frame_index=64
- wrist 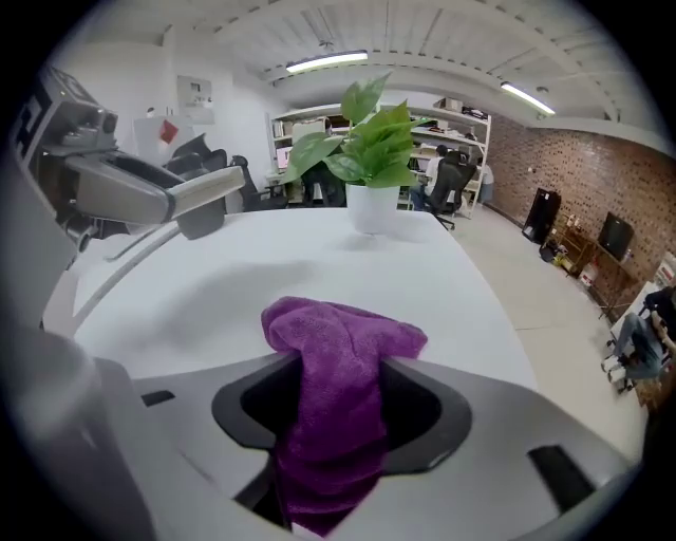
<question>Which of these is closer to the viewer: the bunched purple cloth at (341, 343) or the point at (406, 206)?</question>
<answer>The bunched purple cloth at (341, 343).</answer>
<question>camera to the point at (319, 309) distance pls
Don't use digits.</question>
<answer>One hundred twelve millimetres.</answer>
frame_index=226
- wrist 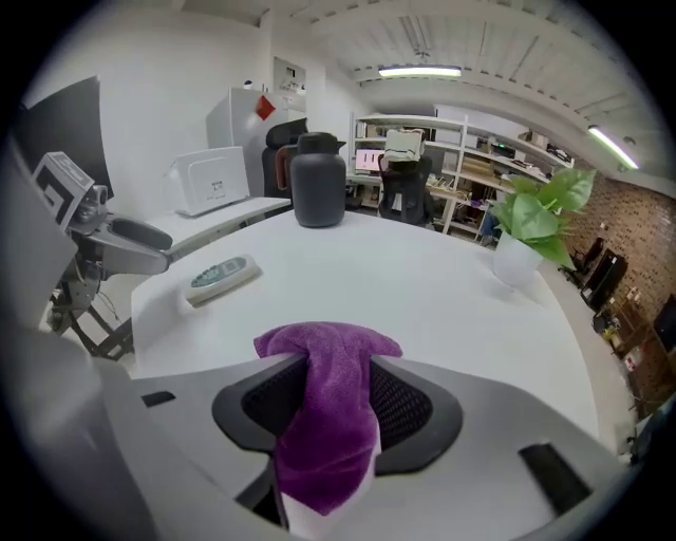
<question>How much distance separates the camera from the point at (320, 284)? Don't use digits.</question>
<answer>Two hundred twenty-two millimetres.</answer>
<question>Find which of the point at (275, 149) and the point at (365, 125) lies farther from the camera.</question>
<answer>The point at (365, 125).</answer>
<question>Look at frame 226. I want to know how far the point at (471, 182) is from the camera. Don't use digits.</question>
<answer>Two thousand ninety-five millimetres.</answer>
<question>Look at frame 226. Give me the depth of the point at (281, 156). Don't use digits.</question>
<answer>Three hundred thirty-eight millimetres.</answer>
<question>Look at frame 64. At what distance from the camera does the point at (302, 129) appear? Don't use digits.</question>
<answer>One thousand ten millimetres.</answer>
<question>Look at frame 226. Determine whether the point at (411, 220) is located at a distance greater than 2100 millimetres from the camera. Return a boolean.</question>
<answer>False</answer>
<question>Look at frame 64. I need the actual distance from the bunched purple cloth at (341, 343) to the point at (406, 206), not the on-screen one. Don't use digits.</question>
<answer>Three thousand three hundred eleven millimetres.</answer>
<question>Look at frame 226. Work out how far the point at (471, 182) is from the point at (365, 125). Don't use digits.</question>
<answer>Two thousand one hundred fifteen millimetres.</answer>
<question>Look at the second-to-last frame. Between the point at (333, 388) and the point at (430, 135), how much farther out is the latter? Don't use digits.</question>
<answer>One thousand eight hundred ninety-three millimetres.</answer>
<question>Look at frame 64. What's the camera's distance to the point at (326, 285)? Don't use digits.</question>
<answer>One hundred eighty-one millimetres.</answer>
